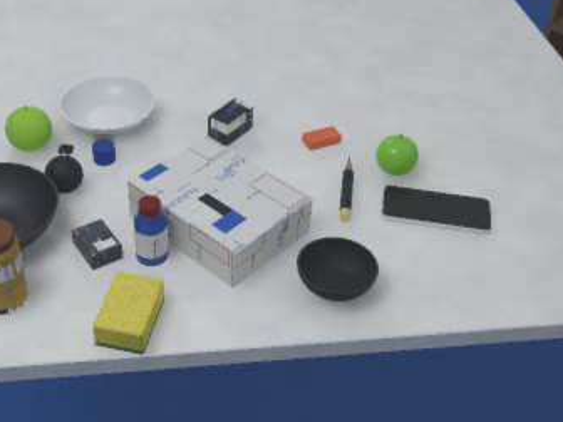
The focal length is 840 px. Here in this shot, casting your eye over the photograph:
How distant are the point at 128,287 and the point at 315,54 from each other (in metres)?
0.70

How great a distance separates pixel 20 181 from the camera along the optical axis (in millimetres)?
1181

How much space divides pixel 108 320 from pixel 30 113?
42.5 centimetres

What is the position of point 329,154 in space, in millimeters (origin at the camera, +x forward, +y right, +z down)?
(1329, 74, -88)

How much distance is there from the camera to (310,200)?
1.15 meters

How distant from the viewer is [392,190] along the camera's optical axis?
4.130 ft

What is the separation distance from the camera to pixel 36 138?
1.25 meters

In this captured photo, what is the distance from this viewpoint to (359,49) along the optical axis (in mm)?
1581

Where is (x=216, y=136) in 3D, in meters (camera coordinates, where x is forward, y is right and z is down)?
(1.328, -0.102, -0.118)

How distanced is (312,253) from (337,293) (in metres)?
0.09

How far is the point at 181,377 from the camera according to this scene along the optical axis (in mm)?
2134

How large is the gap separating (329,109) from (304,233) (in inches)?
12.68

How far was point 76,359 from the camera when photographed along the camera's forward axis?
98.9cm

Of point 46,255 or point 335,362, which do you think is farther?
point 335,362

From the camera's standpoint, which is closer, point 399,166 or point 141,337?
point 141,337

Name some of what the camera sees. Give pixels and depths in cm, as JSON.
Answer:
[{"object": "phone", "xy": [436, 210], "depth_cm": 123.0}, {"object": "box", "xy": [98, 243], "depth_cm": 110.6}]

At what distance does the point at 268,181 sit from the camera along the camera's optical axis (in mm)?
1168
